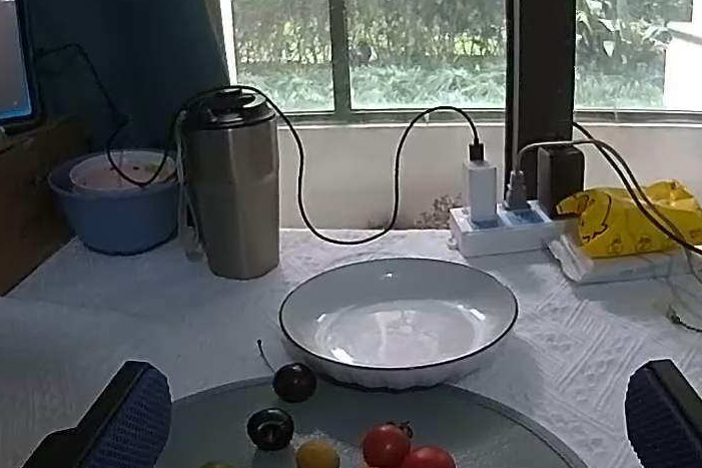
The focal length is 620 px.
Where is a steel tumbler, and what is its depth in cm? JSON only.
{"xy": [232, 184], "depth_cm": 53.9}
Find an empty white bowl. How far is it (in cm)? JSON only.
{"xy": [398, 322], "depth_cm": 48.0}
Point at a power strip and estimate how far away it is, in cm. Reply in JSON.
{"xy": [505, 224], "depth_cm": 60.8}
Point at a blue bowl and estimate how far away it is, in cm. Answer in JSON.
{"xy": [115, 199], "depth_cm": 56.6}
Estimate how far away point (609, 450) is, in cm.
33.3
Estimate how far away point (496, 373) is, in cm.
42.0
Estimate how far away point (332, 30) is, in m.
2.098
